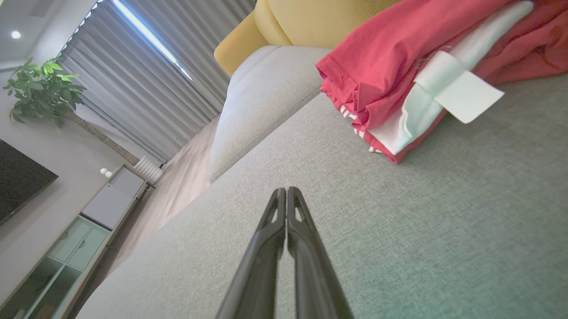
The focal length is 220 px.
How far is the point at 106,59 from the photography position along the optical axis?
9.732 feet

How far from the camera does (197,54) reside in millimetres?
3122

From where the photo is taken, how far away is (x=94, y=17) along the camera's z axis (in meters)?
2.700

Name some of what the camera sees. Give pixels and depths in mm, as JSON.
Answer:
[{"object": "garment", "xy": [399, 57], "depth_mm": 158}, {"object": "potted plant", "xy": [44, 83], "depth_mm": 2272}]

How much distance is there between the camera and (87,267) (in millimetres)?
1744

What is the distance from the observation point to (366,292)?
13.0cm

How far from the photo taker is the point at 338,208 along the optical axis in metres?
0.181

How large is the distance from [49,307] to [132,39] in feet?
10.488

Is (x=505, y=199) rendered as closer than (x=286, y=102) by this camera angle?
Yes

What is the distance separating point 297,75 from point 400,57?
19.74 inches

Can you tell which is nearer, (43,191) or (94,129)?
(43,191)

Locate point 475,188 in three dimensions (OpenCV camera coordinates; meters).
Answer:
(0.115, 0.007, 0.128)

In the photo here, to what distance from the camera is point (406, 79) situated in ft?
0.534

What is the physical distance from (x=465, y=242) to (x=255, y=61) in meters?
1.813

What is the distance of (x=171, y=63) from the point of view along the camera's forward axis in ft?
10.247

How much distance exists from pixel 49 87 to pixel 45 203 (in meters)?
1.345

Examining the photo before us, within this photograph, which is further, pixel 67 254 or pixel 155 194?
pixel 155 194

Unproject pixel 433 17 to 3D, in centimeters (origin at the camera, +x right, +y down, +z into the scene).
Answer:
(10.9, -11.7, 15.3)
